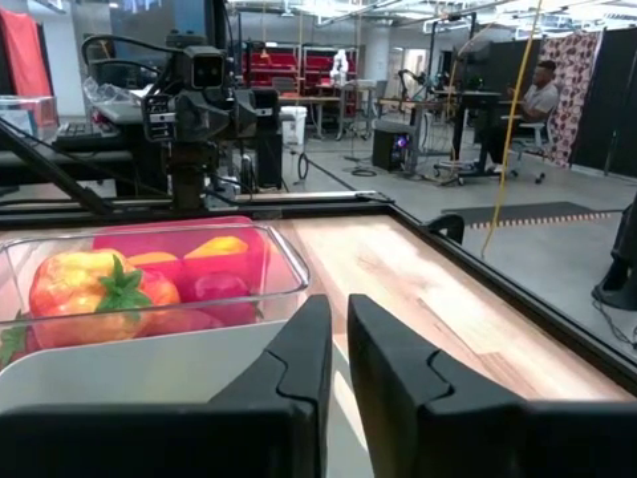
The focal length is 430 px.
Say which is more distant from the camera: the surface at 392,426 or the surface at 599,49.
=> the surface at 599,49
From this vantage point, how far off is the surface at 568,369?
=> 0.39 m
What's the depth to the surface at 469,61?
=> 4.51 m
